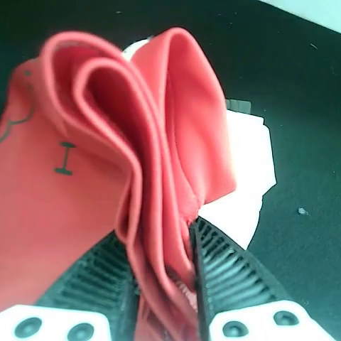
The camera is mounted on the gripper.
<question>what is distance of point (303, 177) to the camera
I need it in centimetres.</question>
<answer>32.2 cm, roughly.</answer>
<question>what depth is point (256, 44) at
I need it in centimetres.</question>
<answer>About 32.5 cm from the camera.</answer>
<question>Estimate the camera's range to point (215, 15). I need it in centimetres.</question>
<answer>That's 31.4 cm.</answer>
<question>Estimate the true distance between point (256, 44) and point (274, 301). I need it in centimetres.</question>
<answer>29.7 cm or so.</answer>
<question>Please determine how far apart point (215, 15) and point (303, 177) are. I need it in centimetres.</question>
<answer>Somewhere around 18.2 cm.</answer>
